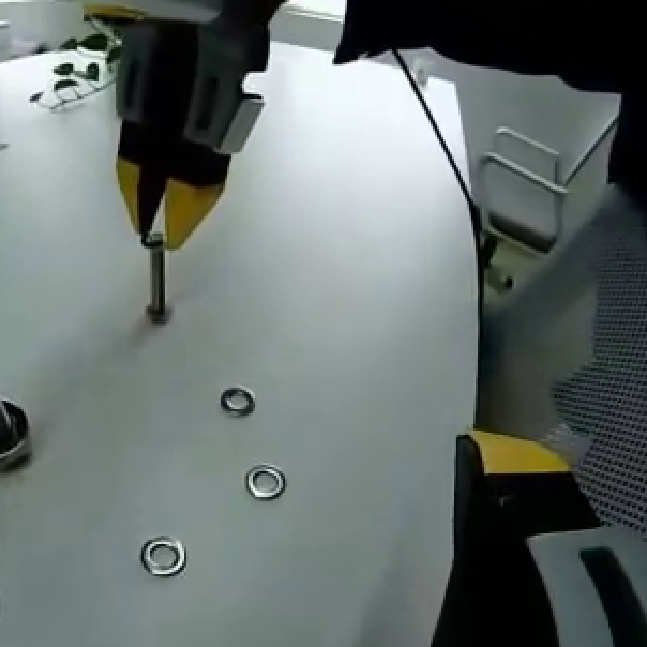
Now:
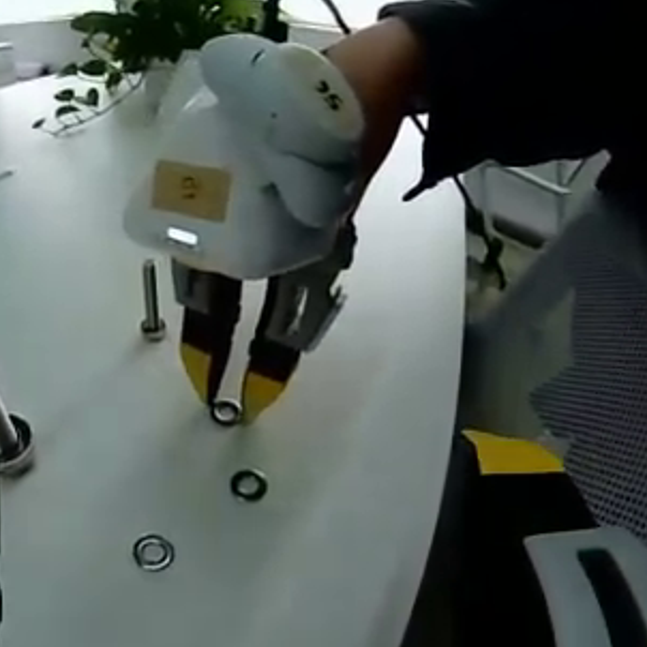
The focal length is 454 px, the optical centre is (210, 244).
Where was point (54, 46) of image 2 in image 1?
[52, 25]
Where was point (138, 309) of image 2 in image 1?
[144, 293]
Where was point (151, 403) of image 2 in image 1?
[156, 391]
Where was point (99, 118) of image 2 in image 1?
[98, 94]
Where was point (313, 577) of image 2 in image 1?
[334, 580]
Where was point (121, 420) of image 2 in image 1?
[124, 409]
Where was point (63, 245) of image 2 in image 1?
[60, 220]
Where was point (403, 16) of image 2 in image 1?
moved
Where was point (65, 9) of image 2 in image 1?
out of view
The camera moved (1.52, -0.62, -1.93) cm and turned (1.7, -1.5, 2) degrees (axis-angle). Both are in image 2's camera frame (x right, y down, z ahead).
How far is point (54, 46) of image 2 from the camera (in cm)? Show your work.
Match in image 1: (52, 25)
Lens distortion: too large to triangulate
Estimated depth ~ 315.4 cm
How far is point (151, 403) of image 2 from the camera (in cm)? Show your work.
Match in image 1: (156, 391)
Lens distortion: too large to triangulate
Estimated depth ~ 26.2 cm
